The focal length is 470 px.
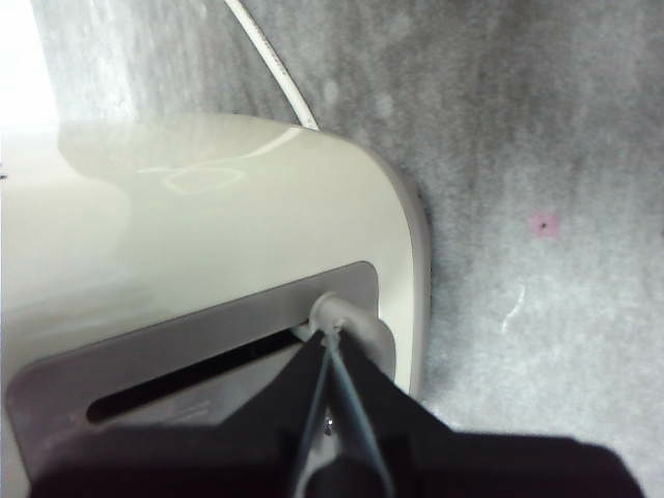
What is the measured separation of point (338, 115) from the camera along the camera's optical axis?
9.27 inches

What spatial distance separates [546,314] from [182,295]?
127 millimetres

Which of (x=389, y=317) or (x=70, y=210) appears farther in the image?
(x=389, y=317)

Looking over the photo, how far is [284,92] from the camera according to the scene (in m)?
0.267

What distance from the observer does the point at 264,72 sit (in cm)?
28.1

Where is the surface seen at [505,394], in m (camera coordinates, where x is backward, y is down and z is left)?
(-0.194, 0.061, -0.068)

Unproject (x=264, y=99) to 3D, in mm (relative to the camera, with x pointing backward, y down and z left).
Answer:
(-287, -91, 47)

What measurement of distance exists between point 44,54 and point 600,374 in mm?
870

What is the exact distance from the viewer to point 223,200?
5.68 inches

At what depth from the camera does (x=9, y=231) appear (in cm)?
11.6

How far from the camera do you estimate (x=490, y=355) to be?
0.196 metres

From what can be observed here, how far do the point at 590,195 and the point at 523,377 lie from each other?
0.077 meters

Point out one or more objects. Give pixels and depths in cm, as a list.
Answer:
- slot plate (198, 379): 13.5 cm
- button (348, 325): 13.3 cm

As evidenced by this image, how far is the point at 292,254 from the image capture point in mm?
147

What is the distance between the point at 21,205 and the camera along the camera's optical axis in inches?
4.87

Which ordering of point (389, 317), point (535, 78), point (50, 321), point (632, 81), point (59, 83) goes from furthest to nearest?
point (59, 83)
point (389, 317)
point (535, 78)
point (632, 81)
point (50, 321)

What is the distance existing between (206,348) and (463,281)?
0.369 feet
